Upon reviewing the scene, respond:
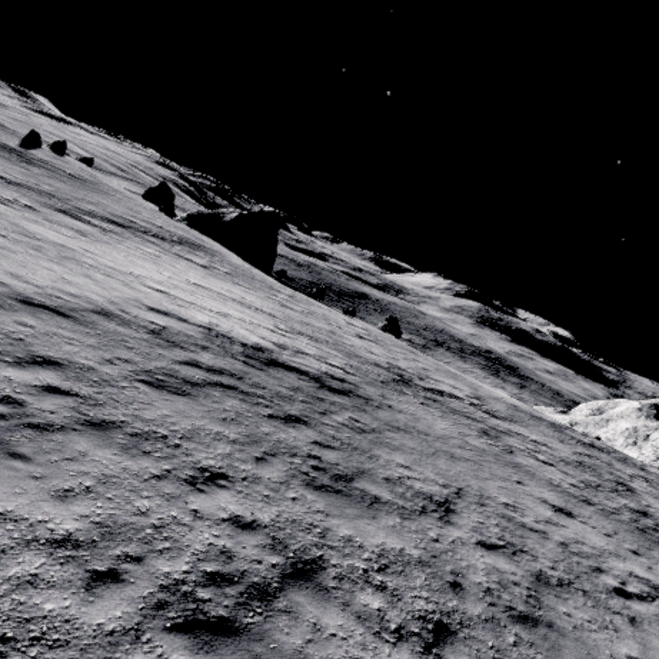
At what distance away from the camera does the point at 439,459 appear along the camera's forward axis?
45.8 feet

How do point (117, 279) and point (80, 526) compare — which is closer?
point (80, 526)

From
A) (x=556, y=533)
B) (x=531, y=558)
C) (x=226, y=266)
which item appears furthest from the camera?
(x=226, y=266)

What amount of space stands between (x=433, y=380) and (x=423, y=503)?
48.5 feet

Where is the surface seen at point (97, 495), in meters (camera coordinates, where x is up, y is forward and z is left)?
(-2.24, 6.32, 3.14)

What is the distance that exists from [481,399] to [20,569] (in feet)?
78.9

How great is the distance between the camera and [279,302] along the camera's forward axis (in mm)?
26709

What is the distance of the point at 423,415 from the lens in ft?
58.5

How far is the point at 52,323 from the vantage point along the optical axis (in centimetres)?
1058

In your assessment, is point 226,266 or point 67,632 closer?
point 67,632

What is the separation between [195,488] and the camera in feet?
24.3

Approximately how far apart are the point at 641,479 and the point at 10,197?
34.4 meters

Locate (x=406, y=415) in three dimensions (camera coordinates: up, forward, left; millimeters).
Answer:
(-3081, 16812, -2791)

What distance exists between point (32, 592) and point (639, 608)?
12.2m

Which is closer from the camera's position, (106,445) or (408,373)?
(106,445)

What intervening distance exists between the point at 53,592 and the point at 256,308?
1817cm

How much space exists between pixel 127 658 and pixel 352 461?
6.96 meters

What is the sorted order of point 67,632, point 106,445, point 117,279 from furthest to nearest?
1. point 117,279
2. point 106,445
3. point 67,632

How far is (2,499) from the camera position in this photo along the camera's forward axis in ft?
18.2

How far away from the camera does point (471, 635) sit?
720 centimetres

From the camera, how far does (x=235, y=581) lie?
605cm

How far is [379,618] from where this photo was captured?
6.64 meters

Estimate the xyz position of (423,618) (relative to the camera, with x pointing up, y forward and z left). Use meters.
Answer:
(-4.27, 7.06, -1.40)
